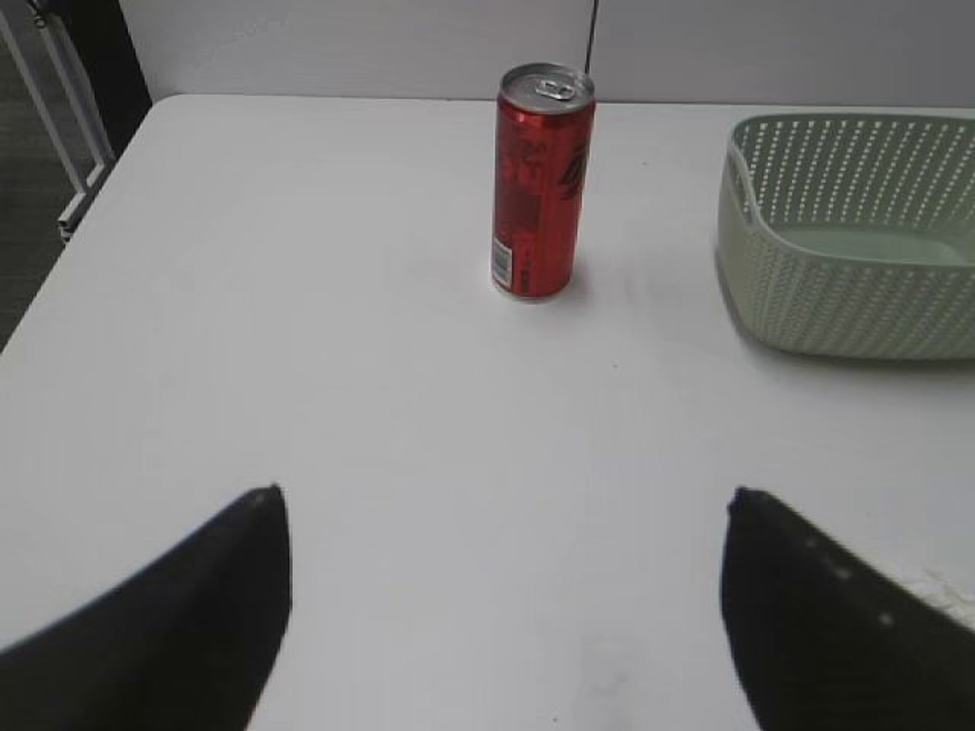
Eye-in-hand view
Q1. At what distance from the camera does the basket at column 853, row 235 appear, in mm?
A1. 554 millimeters

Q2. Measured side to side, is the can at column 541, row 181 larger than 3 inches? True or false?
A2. false

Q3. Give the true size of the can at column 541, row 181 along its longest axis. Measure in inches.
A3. 5.8 inches

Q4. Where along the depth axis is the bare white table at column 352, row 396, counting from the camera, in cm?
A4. 45.4 centimeters

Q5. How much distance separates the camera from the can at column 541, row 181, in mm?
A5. 442 millimeters

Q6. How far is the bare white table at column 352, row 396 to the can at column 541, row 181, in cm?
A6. 17.2 centimeters

